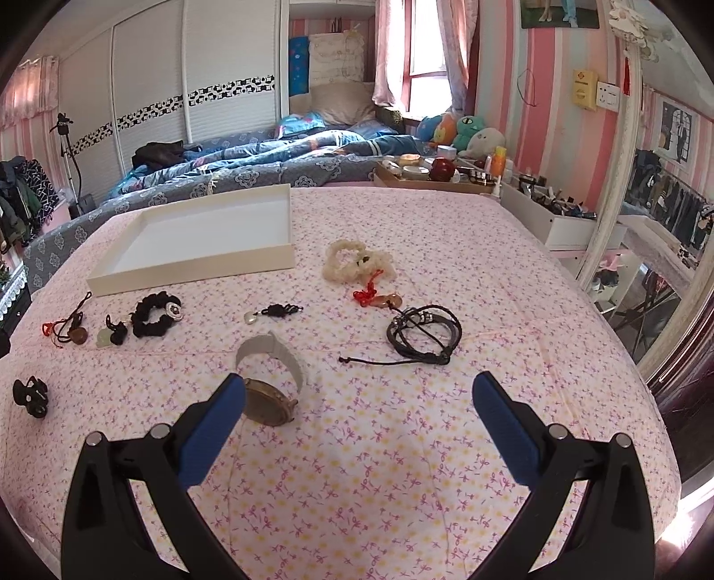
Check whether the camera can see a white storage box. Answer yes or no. Yes
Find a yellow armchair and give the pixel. I can't spot any yellow armchair.
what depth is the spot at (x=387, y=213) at 47.0 cm
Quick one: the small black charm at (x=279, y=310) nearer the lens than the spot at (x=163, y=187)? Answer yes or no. Yes
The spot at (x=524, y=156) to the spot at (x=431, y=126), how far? 67.8 cm
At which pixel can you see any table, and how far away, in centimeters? (x=402, y=482), 15.2 cm
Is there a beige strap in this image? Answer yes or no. Yes
